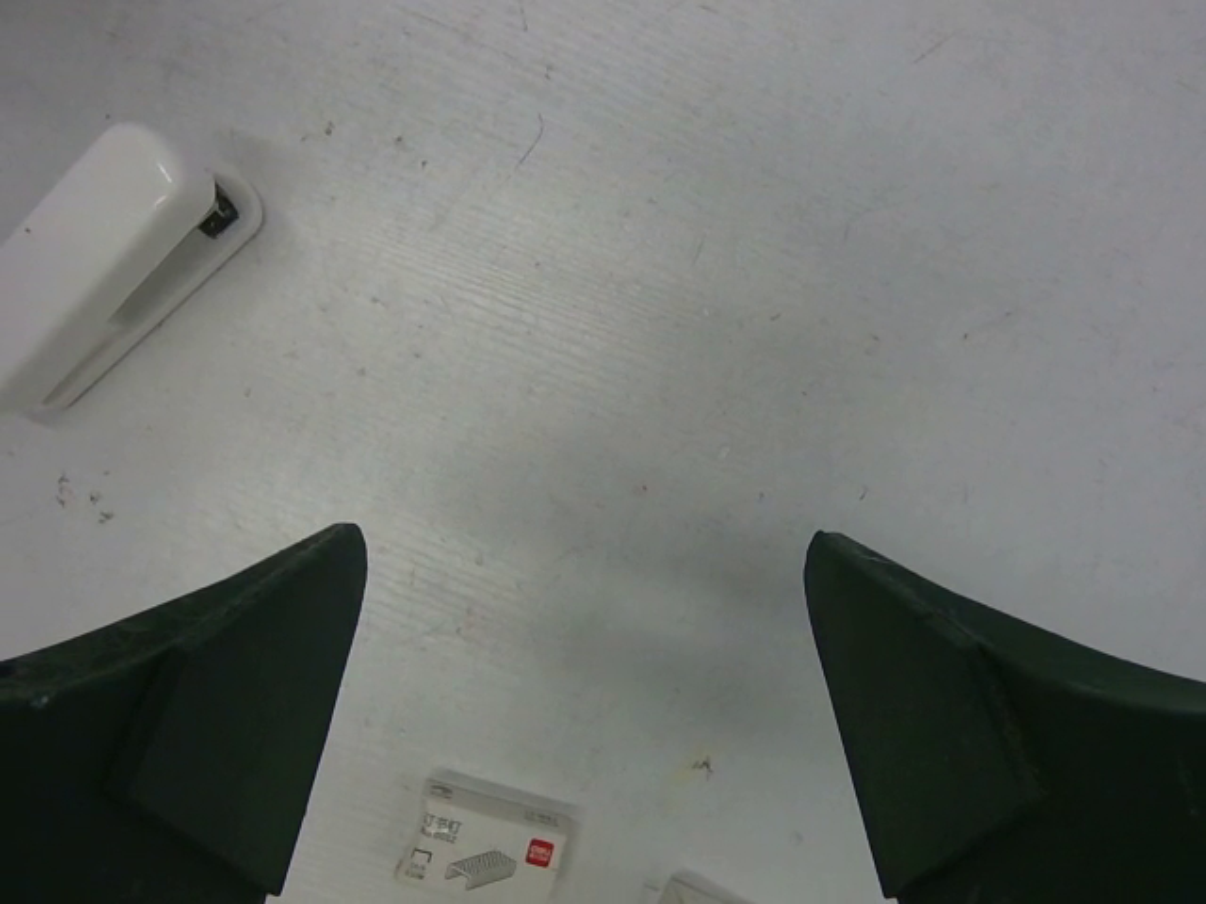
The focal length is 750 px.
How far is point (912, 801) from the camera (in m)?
0.100
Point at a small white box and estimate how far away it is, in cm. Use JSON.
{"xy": [492, 842], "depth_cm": 25.3}
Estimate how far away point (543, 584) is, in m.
0.264
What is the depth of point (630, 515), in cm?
26.5
